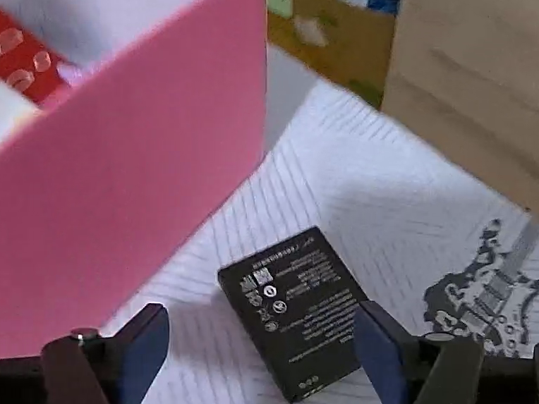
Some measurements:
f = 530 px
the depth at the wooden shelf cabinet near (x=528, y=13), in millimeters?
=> Looks like 781 millimeters.
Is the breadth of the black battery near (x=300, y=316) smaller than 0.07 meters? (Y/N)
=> Y.
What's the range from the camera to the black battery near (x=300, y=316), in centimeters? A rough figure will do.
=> Close to 20 centimeters.
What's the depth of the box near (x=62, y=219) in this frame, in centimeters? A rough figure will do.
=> About 15 centimeters.
